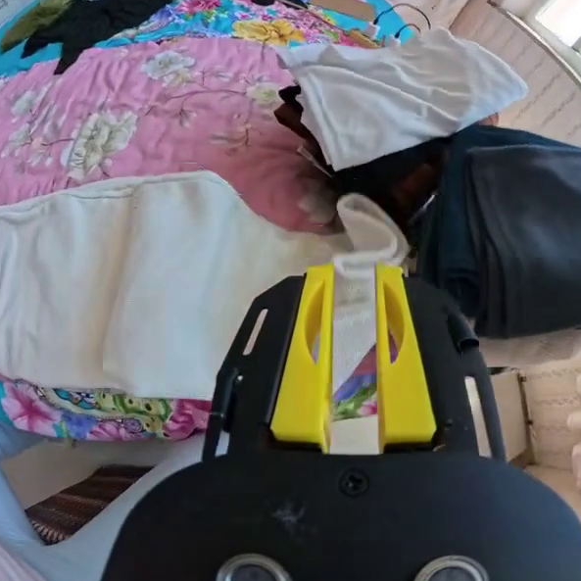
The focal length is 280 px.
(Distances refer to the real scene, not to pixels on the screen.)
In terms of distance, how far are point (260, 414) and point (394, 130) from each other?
32.2cm

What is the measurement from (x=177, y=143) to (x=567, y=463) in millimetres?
1835

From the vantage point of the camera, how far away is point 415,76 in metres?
0.274

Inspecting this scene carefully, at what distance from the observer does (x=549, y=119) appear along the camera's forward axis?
61.4 centimetres

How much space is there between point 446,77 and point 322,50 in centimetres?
17.3

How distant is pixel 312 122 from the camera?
0.302 m

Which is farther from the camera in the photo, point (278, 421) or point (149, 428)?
point (149, 428)

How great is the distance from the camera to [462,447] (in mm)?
49

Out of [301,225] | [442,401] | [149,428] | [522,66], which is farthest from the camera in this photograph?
[522,66]

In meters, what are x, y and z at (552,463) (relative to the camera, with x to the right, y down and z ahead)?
(1.208, 0.923, 0.782)

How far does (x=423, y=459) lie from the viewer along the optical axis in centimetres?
4.6

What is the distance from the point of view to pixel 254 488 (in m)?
0.049

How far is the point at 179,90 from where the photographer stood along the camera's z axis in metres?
0.446

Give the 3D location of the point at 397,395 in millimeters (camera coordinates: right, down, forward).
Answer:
(27, 28, 65)

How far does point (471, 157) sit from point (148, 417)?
0.497m

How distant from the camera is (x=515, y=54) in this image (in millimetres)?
639

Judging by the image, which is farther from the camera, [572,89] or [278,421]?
[572,89]

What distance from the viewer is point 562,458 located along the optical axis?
2.352 ft

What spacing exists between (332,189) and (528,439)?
1570 millimetres

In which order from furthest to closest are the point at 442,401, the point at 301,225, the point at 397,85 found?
the point at 301,225 > the point at 397,85 > the point at 442,401

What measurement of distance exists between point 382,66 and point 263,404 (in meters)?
0.398

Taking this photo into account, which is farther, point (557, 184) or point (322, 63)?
point (322, 63)

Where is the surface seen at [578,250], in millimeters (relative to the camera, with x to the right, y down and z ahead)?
(250, -32, 150)
